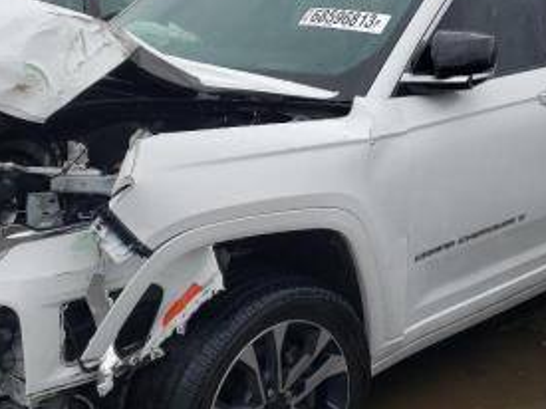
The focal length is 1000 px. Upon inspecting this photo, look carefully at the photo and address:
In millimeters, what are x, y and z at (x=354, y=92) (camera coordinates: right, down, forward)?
(265, -368, 3283)

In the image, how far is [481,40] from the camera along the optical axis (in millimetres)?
3241

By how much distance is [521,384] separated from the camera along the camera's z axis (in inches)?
165

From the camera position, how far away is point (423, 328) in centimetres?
353

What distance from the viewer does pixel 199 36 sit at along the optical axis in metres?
3.85

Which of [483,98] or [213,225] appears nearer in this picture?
[213,225]

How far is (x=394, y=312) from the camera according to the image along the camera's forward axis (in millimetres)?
3356

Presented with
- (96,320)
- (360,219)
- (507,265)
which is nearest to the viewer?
(96,320)

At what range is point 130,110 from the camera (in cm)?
312

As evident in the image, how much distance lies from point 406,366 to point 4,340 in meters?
2.10

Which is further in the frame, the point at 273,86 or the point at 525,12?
the point at 525,12

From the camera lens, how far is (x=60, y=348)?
102 inches

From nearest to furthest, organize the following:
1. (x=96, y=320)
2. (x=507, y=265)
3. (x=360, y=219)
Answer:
(x=96, y=320), (x=360, y=219), (x=507, y=265)

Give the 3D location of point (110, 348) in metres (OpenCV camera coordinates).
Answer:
(-0.42, 0.37, 2.54)

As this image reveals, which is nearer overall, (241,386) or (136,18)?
(241,386)

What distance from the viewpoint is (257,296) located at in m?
2.93

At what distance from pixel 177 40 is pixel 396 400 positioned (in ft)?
5.42

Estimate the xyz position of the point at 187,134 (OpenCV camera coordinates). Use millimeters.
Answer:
(-235, -194, 2729)

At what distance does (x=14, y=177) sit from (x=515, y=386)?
2.36 metres

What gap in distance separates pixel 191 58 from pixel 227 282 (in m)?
1.06

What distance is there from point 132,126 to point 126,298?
0.78 meters

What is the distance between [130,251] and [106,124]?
0.74 metres

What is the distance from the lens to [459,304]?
3649 mm
